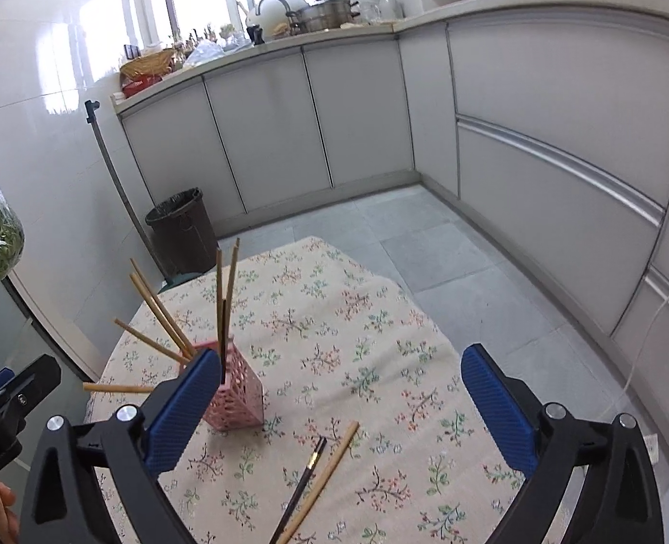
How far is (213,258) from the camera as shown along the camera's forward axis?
116.6 centimetres

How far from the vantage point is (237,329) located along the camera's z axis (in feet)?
1.529

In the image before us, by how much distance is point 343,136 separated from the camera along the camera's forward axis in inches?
46.65

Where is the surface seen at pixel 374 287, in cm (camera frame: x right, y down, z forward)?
(6.7, 2.6, 49.1)

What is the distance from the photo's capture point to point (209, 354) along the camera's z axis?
97 millimetres

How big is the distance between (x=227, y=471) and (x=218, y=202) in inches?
45.86

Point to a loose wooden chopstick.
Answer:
(321, 479)

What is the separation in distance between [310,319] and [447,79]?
87.6 cm

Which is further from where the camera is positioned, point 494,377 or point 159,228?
point 159,228

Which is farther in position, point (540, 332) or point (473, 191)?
point (473, 191)

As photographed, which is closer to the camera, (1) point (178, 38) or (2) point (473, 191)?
(2) point (473, 191)

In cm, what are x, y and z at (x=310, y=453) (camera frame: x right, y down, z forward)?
(-2.9, 20.7, 29.5)

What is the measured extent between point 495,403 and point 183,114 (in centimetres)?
130.4

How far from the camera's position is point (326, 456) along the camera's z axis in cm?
28.9

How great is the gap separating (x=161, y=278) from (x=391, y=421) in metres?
1.133

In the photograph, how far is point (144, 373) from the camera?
428 millimetres

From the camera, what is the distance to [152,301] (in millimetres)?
317

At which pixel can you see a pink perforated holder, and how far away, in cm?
(238, 402), 29.8 cm

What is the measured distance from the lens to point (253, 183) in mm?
1226
